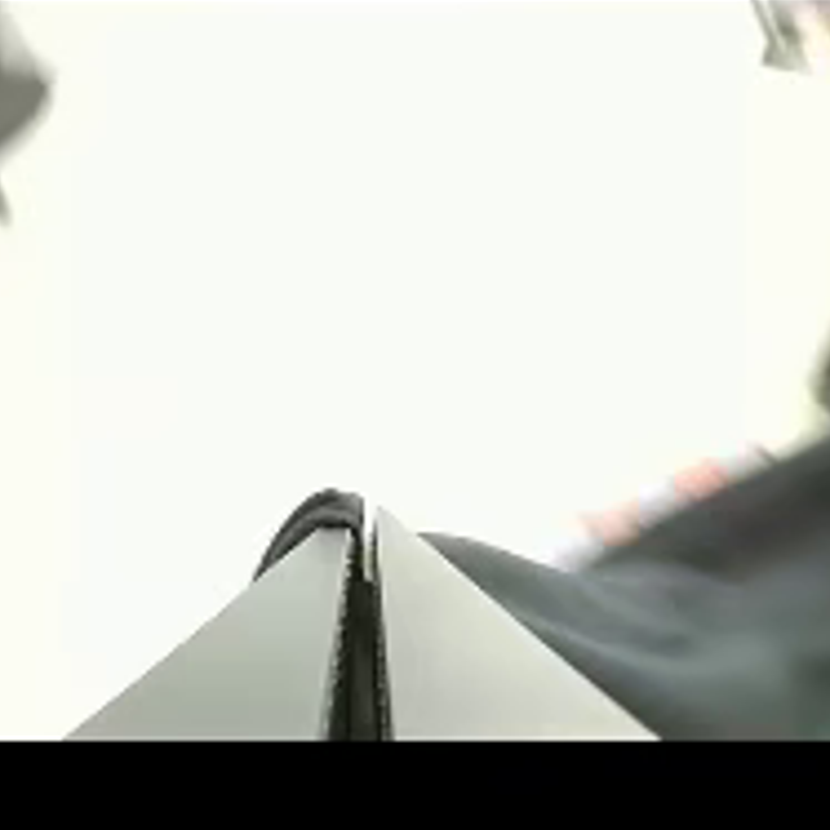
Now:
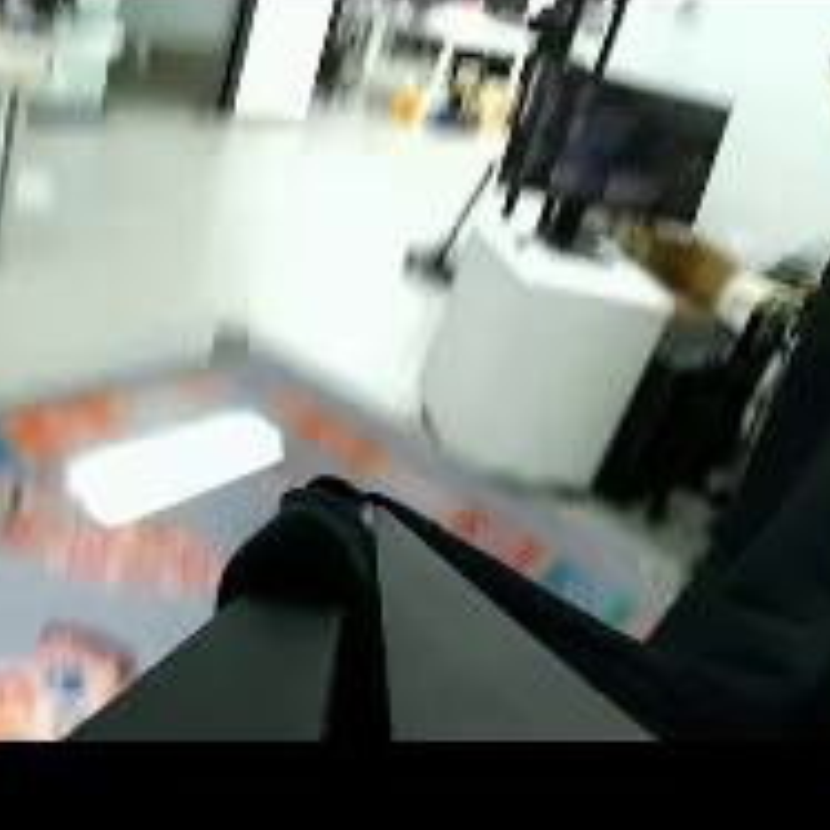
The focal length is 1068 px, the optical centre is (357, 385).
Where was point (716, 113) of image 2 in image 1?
out of view
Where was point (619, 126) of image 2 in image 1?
out of view
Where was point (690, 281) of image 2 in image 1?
out of view
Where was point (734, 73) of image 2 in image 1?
out of view
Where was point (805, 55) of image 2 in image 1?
out of view
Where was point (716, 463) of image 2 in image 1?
out of view
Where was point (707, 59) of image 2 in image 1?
out of view
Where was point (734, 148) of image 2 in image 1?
out of view
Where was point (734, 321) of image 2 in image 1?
out of view
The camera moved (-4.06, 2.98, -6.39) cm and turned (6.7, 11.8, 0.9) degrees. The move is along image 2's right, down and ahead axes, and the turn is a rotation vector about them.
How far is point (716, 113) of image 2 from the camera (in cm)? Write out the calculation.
Same point in image 1: out of view, so can't triangulate
Depth by eye ≈ 267.8 cm
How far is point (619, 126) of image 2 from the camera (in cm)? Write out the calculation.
Same point in image 1: out of view, so can't triangulate
Depth by eye ≈ 269.6 cm
